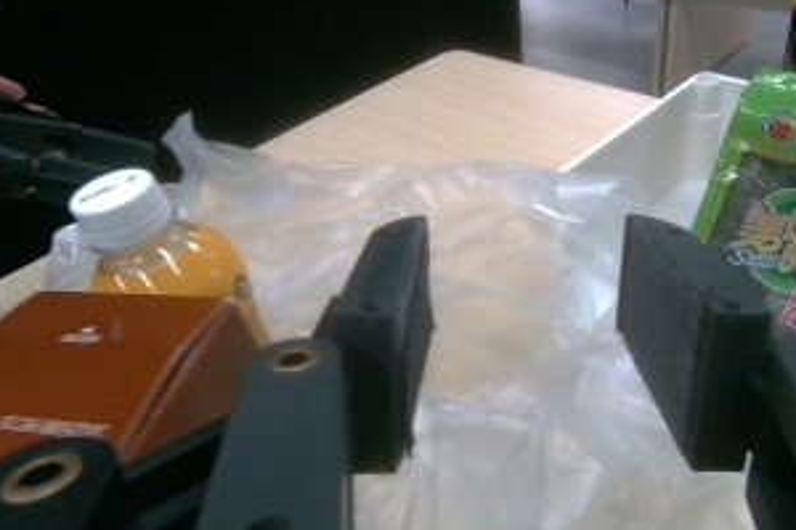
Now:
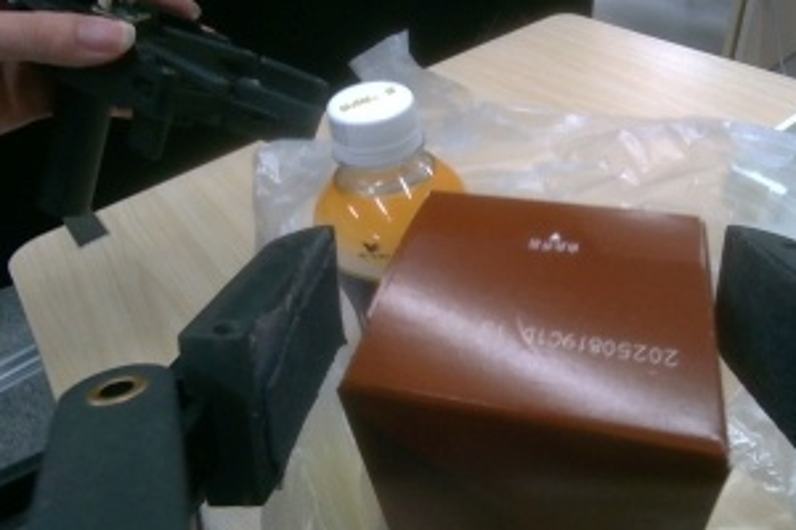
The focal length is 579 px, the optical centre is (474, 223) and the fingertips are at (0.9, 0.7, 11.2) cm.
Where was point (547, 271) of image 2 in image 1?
[59, 362]
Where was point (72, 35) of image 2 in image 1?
out of view
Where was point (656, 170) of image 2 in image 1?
[448, 212]
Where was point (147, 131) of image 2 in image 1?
out of view
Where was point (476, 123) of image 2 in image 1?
[282, 184]
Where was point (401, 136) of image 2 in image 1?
[140, 219]
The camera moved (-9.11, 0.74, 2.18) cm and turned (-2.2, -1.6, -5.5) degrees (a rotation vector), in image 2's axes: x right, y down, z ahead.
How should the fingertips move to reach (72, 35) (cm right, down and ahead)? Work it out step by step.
Match in image 1: out of view, so can't triangulate
Depth ≈ 22.2 cm
Right of the camera ≈ -15.6 cm
Down from the camera ≈ -7.3 cm
Offset = (right, down, depth) - fingertips = (-15.6, -7.3, 22.2) - (0.9, 0.7, 11.2) = (-16.5, -8.0, 11.0) cm
Between the fingers? no
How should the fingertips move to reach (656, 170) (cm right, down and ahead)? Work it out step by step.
Match in image 1: (448, 212)
Lens distortion: small
With the camera's turn undone = (448, 212) rotated by (2.2, 1.6, 5.5) degrees = (466, 188)
Disparity in x = 466 - 656 = -190 px
Pixels from centre = 466 - 474 = -8 px
Depth = (focal length × move right - pixels from centre × move ahead) / disparity = (579 × (-9.11) - (-8) × 2.18) / (-190) = (-5274.69 - (-17.44)) / (-190) = -5257.25 / (-190) = 27.7 cm
Right of the camera = (x - centre x) × depth / focal length = (656 - 474) × 27.7 / 579 = 8.7 cm
Down from the camera = (y - centre y) × depth / focal length = (170 - 223) × 27.7 / 579 = -2.5 cm
Offset = (right, down, depth) - fingertips = (8.7, -2.5, 27.7) - (0.9, 0.7, 11.2) = (7.8, -3.2, 16.5) cm
Between the fingers? no
